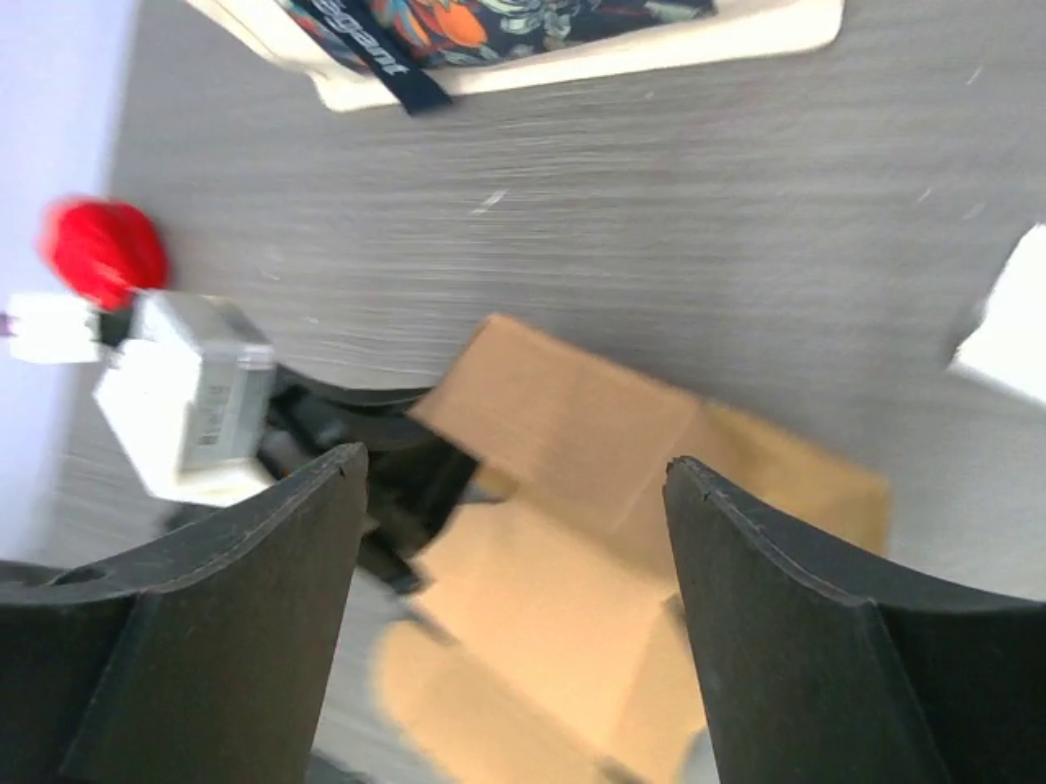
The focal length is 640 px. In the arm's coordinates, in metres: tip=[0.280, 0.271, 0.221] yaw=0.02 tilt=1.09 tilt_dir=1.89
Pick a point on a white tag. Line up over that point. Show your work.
White tag: pixel (53, 327)
Going straight down, the gripper lands at: (639, 472)
Error right in the picture ≈ -0.131 m
Error up in the picture ≈ 0.041 m
Picture right, in the arm's axes = (cos(yaw), sin(yaw)) = (cos(0.02), sin(0.02)) = (1.000, 0.020)
Picture up, in the arm's axes = (-sin(yaw), cos(yaw)) = (-0.020, 1.000)
Move = error right × picture right + error up × picture up = -0.131 × (1.000, 0.020) + 0.041 × (-0.020, 1.000) = (-0.132, 0.038) m
Goal = tip + move = (0.280, 0.271) + (-0.132, 0.038) = (0.148, 0.309) m
Distance to move = √((-0.132)² + 0.038²) = 0.137 m
Lined up before moving (within 0.02 m)? 0.137 ≥ 0.02, so no
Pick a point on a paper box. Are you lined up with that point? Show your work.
Paper box: pixel (546, 673)
Going straight down, the gripper lands at: (639, 472)
Error right in the picture ≈ -0.091 m
Error up in the picture ≈ -0.109 m
Picture right, in the arm's axes = (cos(yaw), sin(yaw)) = (cos(0.02), sin(0.02)) = (1.000, 0.020)
Picture up, in the arm's axes = (-sin(yaw), cos(yaw)) = (-0.020, 1.000)
Move = error right × picture right + error up × picture up = -0.091 × (1.000, 0.020) + (-0.109) × (-0.020, 1.000) = (-0.089, -0.111) m
Goal = tip + move = (0.280, 0.271) + (-0.089, -0.111) = (0.191, 0.160) m
Distance to move = √((-0.089)² + (-0.111)²) = 0.142 m
Lined up (within 0.02 m)? 0.142 ≥ 0.02, so no
